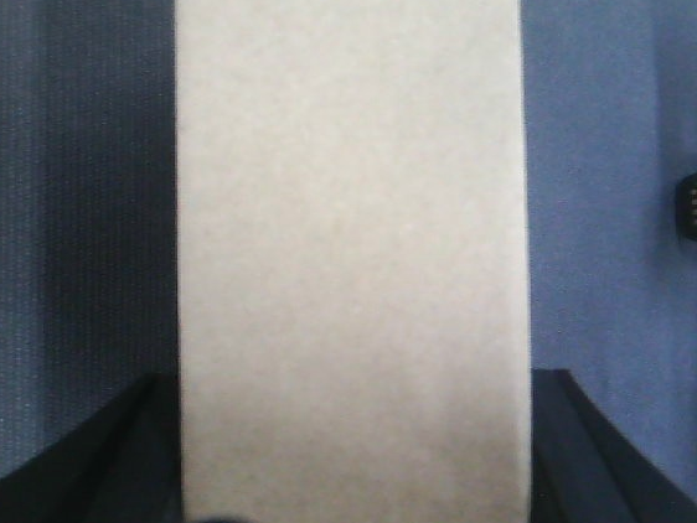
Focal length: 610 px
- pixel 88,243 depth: 9.0 inches
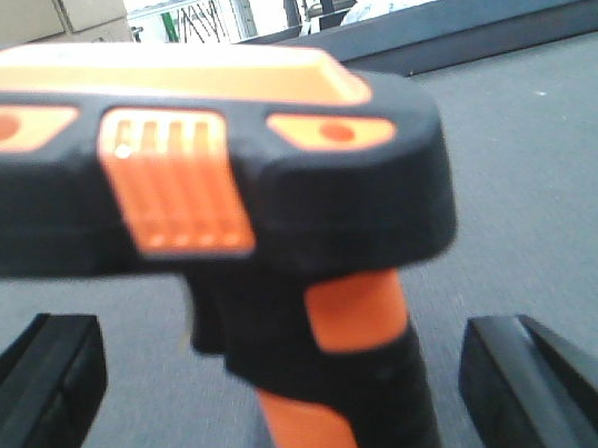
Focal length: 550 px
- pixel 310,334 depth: 5.0 inches
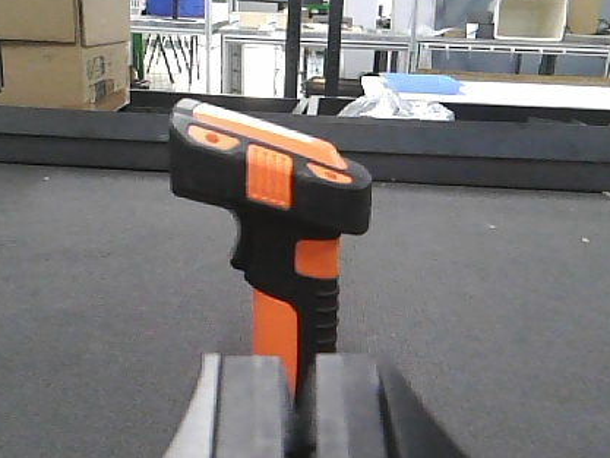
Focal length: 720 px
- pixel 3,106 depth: 38.0 inches
